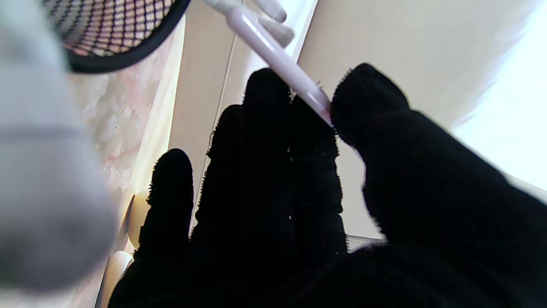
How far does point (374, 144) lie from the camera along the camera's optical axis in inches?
2.49

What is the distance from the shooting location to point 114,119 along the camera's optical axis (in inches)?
9.86

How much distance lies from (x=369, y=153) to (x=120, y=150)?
0.30 metres

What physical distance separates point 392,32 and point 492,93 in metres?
0.13

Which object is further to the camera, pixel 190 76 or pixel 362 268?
pixel 190 76

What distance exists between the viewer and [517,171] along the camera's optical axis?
277 mm

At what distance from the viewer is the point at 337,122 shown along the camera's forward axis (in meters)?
0.08

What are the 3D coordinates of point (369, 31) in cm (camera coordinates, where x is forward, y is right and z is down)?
(26.0, 11.6, -13.6)

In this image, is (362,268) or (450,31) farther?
(450,31)

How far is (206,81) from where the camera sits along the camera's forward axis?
26.7cm

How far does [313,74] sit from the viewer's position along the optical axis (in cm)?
27.6

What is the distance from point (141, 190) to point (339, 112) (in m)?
0.39

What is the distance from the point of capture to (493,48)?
24.3cm

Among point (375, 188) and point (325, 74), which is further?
point (325, 74)

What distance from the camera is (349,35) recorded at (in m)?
0.26

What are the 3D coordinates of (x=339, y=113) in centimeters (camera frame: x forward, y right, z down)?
(7.5, 2.4, -1.3)

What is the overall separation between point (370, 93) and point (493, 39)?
0.29 m

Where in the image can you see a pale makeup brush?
[277,60]
